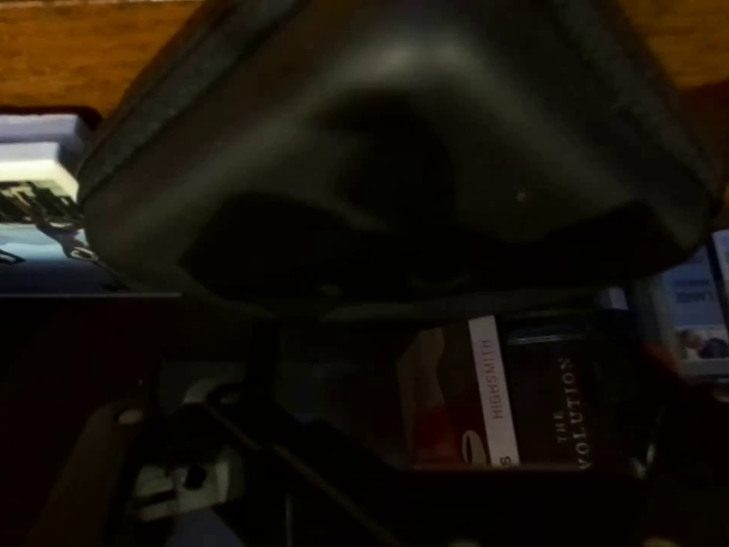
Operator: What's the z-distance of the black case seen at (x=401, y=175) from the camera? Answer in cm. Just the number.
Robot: 9.4
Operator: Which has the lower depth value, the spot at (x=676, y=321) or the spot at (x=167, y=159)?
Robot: spot at (x=167, y=159)
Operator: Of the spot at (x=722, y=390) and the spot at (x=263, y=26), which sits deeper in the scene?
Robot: spot at (x=722, y=390)
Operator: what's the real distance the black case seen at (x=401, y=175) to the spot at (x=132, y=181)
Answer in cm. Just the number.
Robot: 5.4
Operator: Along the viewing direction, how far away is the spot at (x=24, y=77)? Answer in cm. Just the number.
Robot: 12.9
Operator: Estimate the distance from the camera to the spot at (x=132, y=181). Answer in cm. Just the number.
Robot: 10.8
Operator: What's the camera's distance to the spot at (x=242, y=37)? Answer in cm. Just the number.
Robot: 8.4
